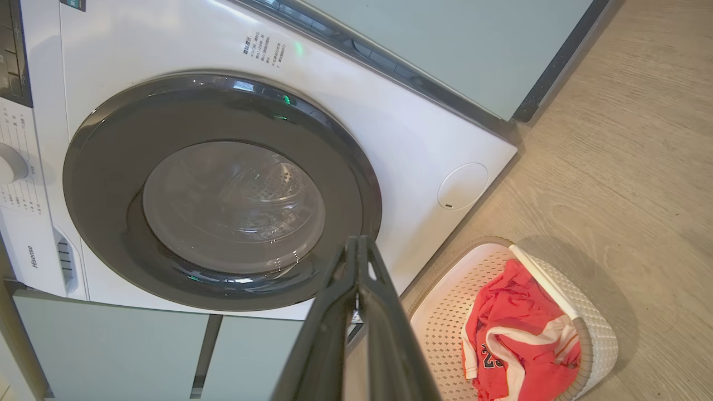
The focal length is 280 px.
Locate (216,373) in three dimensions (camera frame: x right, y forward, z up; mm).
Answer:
(-411, 801, -520)

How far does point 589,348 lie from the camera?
0.874 ft

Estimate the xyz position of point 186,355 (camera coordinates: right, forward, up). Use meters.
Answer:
(-0.448, 0.716, -0.414)

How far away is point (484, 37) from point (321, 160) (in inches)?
12.34

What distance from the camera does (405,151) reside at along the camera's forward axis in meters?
0.48

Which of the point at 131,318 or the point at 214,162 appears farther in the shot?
the point at 131,318

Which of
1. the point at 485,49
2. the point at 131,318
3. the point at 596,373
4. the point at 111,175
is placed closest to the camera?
the point at 596,373

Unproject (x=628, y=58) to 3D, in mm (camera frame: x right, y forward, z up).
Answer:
(451, 426, 234)

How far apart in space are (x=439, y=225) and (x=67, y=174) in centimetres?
64.0

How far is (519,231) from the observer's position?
1.700ft

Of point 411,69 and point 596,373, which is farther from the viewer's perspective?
point 411,69

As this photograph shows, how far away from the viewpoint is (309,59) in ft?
1.21

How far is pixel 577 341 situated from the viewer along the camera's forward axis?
352mm

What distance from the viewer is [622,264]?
37.1 centimetres

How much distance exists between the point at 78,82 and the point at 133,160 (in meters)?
0.11

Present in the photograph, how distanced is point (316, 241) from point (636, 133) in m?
0.56

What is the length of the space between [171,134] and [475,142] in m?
0.49

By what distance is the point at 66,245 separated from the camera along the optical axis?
45.2cm

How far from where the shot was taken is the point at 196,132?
1.219ft

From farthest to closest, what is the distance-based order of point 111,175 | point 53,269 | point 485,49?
point 53,269, point 485,49, point 111,175

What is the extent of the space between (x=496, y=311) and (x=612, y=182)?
270 millimetres

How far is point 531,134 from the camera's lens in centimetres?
55.4

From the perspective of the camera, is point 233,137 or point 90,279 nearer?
point 233,137
